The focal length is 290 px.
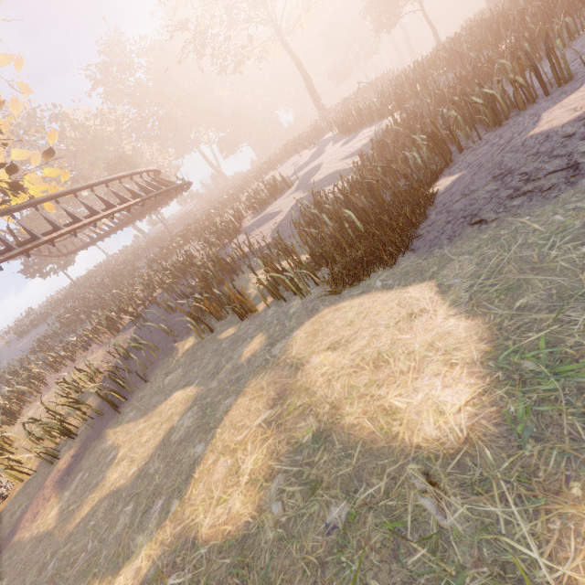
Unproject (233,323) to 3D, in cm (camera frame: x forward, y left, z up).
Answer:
(930, 187, -97)

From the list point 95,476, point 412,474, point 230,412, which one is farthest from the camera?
point 95,476

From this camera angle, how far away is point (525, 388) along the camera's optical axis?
215cm

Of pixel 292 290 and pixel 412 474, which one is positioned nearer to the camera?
pixel 412 474

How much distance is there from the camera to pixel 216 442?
14.4 ft

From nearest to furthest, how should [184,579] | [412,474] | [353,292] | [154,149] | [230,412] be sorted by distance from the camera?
1. [412,474]
2. [184,579]
3. [230,412]
4. [353,292]
5. [154,149]

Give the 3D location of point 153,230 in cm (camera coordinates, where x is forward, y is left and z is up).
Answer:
(7150, 3407, 1508)

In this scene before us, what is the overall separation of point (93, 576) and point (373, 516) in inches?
160

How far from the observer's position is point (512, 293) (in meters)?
2.95

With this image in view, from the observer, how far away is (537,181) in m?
4.34

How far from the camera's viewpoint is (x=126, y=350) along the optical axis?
12055 mm

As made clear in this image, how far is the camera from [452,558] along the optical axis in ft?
5.51

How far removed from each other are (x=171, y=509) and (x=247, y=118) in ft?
219

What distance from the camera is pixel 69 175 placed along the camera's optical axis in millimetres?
13492

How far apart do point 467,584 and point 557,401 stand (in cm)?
124

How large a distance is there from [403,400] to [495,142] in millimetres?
7273

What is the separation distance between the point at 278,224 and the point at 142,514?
11907mm

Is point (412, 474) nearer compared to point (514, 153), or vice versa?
point (412, 474)

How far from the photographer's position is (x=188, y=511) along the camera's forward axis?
355cm

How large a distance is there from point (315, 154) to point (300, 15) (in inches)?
787

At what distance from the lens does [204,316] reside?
435 inches

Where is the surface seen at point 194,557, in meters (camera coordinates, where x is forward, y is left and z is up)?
(2.93, 0.98, -2.65)
